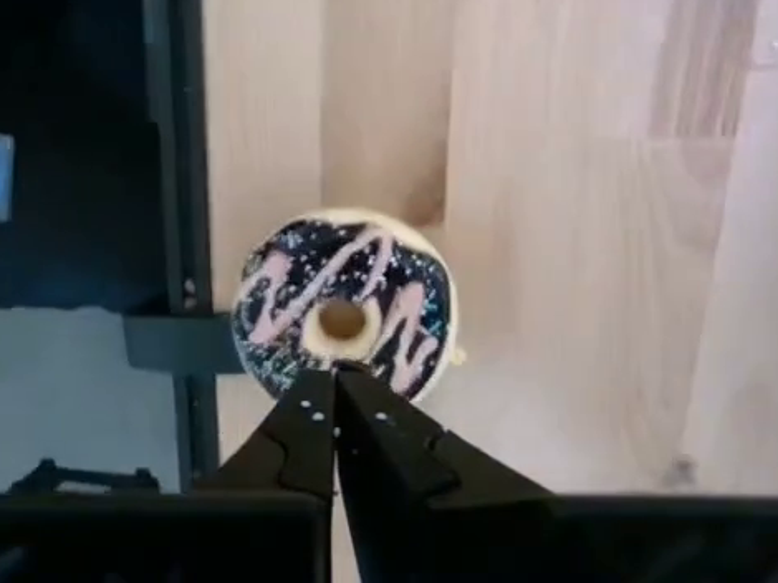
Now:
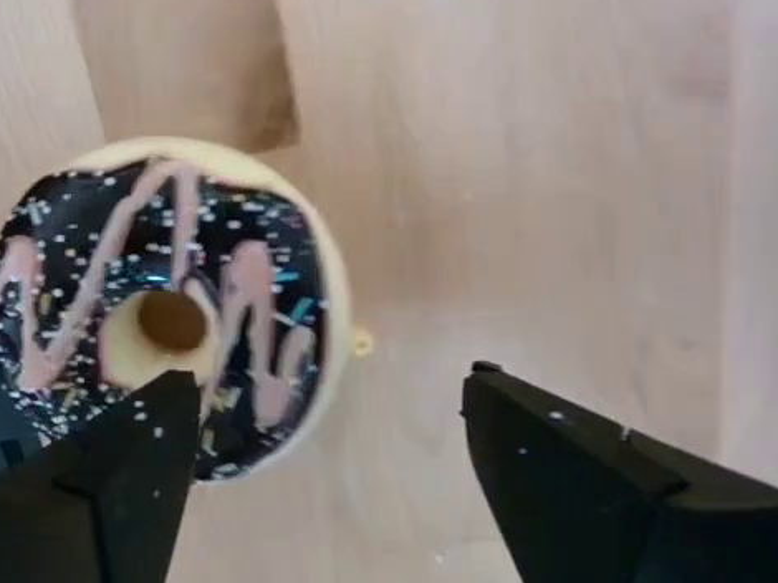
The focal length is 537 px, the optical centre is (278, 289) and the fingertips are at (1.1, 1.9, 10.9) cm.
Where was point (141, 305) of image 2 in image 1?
[325, 306]
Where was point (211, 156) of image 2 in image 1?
[399, 229]
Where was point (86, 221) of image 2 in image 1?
[322, 251]
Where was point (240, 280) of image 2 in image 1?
[403, 303]
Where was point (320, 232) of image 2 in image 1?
[451, 284]
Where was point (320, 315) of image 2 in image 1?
[445, 332]
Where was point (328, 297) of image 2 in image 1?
[450, 322]
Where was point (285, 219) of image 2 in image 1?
[436, 273]
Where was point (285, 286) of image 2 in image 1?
[428, 311]
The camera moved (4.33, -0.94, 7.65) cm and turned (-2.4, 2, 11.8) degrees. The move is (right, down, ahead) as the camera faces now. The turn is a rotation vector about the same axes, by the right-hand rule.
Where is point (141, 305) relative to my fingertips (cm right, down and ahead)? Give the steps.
Same point in image 1: (325, 306)
Lens distortion: small
Corrected for the turn = (325, 306) rotated by (2.4, -2, -11.8) degrees = (306, 276)
Shift in x = 306 − 141 = 165 px
Pixels from centre = 306 − 278 = 28 px
Depth = (focal length × move right − pixels from centre × move ahead) / shift = (537 × 4.33 − 28 × 7.65) / 165 = (2325.21 − 214.2) / 165 = 2111.01 / 165 = 12.8 cm
Right of the camera = (x − centre x) × depth / focal length = (141 − 278) × 12.8 / 537 = -3.3 cm
Down from the camera = (y − centre y) × depth / focal length = (305 − 289) × 12.8 / 537 = 0.4 cm
Offset = (right, down, depth) − fingertips = (-3.3, 0.4, 12.8) − (1.1, 1.9, 10.9) = (-4.4, -1.5, 1.9) cm
Between the fingers? no
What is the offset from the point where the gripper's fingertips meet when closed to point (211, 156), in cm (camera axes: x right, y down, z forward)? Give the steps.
Same point in image 1: (399, 229)
Lens distortion: small
Corrected for the turn = (399, 229) rotated by (2.4, -2, -11.8) degrees = (363, 185)
Shift in x = 363 − 211 = 152 px
Pixels from centre = 363 − 278 = 85 px
Depth = (focal length × move right − pixels from centre × move ahead) / shift = (537 × 4.33 − 85 × 7.65) / 152 = (2325.21 − 650.25) / 152 = 1674.96 / 152 = 11.0 cm
Right of the camera = (x − centre x) × depth / focal length = (211 − 278) × 11.0 / 537 = -1.4 cm
Down from the camera = (y − centre y) × depth / focal length = (156 − 289) × 11.0 / 537 = -2.7 cm
Offset = (right, down, depth) − fingertips = (-1.4, -2.7, 11.0) − (1.1, 1.9, 10.9) = (-2.5, -4.6, 0.1) cm
Between the fingers? no
